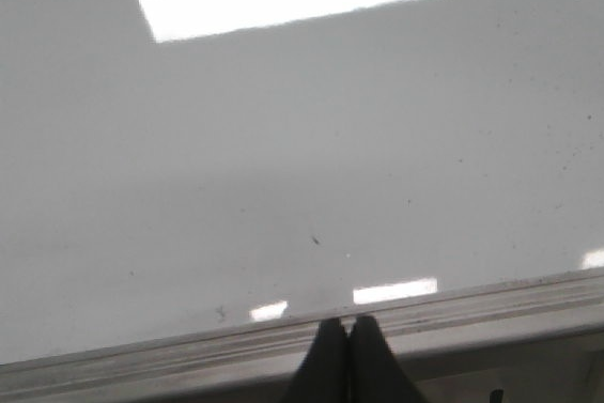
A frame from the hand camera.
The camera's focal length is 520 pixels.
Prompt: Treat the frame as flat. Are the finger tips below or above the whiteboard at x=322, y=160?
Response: In the frame, the finger tips are below the whiteboard at x=322, y=160.

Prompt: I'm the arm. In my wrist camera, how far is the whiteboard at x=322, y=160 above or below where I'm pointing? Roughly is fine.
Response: A correction of 2 centimetres up.

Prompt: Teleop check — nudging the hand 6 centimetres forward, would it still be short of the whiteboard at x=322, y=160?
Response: yes

